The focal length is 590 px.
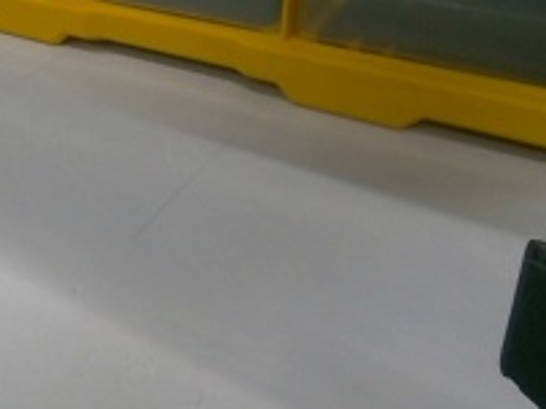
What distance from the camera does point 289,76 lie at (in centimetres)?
26.7

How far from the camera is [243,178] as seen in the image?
229mm

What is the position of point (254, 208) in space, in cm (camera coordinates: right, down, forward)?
(-0.8, 0.2, 21.6)

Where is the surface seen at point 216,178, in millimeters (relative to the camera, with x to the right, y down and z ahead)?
(-23, -10, 228)

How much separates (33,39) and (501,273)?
0.265 metres

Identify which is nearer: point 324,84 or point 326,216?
point 326,216

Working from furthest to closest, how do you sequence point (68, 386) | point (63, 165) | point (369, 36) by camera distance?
1. point (369, 36)
2. point (63, 165)
3. point (68, 386)

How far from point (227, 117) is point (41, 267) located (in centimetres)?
11.5

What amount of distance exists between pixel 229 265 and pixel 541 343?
0.384ft

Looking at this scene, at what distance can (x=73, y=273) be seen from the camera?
7.25 inches

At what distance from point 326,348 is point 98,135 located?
5.49 inches

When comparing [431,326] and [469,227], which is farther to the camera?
[469,227]

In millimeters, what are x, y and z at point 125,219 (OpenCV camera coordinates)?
(-54, 5, 207)

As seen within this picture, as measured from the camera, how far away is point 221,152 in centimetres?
24.3

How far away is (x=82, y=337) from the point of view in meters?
0.164

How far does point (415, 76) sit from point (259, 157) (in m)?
0.068

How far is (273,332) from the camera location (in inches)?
6.78

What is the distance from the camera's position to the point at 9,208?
0.207 metres

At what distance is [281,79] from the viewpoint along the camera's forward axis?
26.9 cm

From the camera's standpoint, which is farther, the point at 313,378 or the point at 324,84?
the point at 324,84

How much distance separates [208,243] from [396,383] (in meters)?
0.075

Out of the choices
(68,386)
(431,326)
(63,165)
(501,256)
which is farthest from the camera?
(63,165)

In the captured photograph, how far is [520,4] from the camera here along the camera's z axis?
229 millimetres
